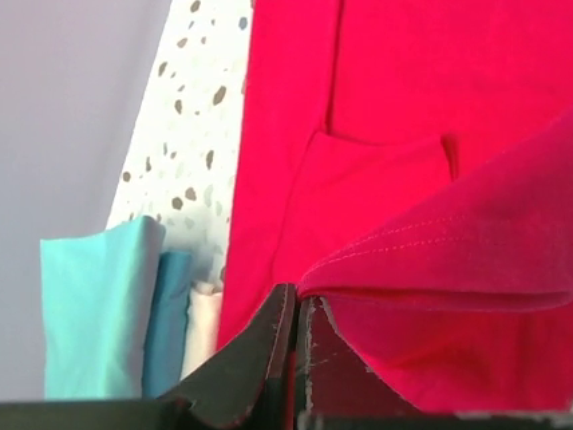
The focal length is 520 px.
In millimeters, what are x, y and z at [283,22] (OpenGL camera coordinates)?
(-2, 162, -437)

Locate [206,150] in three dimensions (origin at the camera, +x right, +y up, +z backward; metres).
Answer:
(-0.074, 0.061, -0.500)

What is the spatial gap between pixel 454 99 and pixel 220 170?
0.775 feet

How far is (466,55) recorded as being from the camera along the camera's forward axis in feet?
1.009

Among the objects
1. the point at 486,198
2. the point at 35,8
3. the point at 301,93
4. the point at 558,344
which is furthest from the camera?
the point at 35,8

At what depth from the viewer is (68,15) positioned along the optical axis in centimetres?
57.1

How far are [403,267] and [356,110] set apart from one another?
232 millimetres

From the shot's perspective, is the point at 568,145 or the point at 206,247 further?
the point at 206,247

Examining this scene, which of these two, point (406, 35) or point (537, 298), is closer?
point (537, 298)

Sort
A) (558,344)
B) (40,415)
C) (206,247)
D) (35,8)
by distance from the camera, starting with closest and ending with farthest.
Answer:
1. (40,415)
2. (558,344)
3. (206,247)
4. (35,8)

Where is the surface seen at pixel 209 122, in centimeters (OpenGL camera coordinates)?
(-7.2, 8.8, -50.4)

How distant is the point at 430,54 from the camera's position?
0.327 m

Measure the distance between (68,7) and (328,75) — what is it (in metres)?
0.342

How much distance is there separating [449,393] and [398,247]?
153mm

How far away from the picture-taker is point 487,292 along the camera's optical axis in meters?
0.168

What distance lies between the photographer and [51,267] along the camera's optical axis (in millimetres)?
535

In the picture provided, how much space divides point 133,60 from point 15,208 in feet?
0.694

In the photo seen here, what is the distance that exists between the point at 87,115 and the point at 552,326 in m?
0.539

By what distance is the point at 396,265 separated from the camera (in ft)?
0.492

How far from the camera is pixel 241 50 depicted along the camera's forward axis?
1.597ft

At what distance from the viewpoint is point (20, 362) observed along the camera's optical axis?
0.640 metres

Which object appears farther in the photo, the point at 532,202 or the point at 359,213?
the point at 359,213

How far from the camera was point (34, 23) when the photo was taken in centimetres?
55.4
